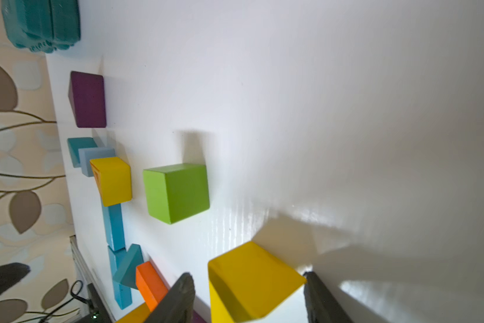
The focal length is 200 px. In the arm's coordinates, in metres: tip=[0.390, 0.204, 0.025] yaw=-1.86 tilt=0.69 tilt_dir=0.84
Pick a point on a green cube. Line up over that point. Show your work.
Green cube: pixel (176, 186)
Where the gripper would land: (246, 285)
Offset right in the image ≈ -0.050 m
Offset up in the image ≈ 0.038 m
Image right, in the arm's axes = (cos(yaw), sin(yaw)) = (cos(-1.86), sin(-1.86)) = (-0.285, -0.958)
Image up, in the arm's axes = (-sin(yaw), cos(yaw)) = (0.958, -0.285)
Move = offset right * image right + offset up * image up = -0.050 * (-0.285, -0.958) + 0.038 * (0.958, -0.285) = (0.051, 0.037) m
Target = tip + move = (0.390, 0.204) + (0.051, 0.037) = (0.441, 0.241) m
Distance to move = sqrt(0.051^2 + 0.037^2) = 0.063 m
Lined up to begin with (within 0.02 m)? 0.063 >= 0.02, so no
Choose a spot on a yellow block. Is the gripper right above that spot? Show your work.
Yellow block: pixel (111, 170)
Where the gripper would land: (246, 285)
Offset right in the image ≈ -0.181 m
Offset up in the image ≈ 0.031 m
Image right, in the arm's axes = (cos(yaw), sin(yaw)) = (cos(-1.86), sin(-1.86)) = (-0.285, -0.958)
Image up, in the arm's axes = (-sin(yaw), cos(yaw)) = (0.958, -0.285)
Move = offset right * image right + offset up * image up = -0.181 * (-0.285, -0.958) + 0.031 * (0.958, -0.285) = (0.081, 0.165) m
Target = tip + move = (0.390, 0.204) + (0.081, 0.165) = (0.471, 0.369) m
Distance to move = sqrt(0.081^2 + 0.165^2) = 0.184 m
Lined up (within 0.02 m)? 0.184 >= 0.02, so no
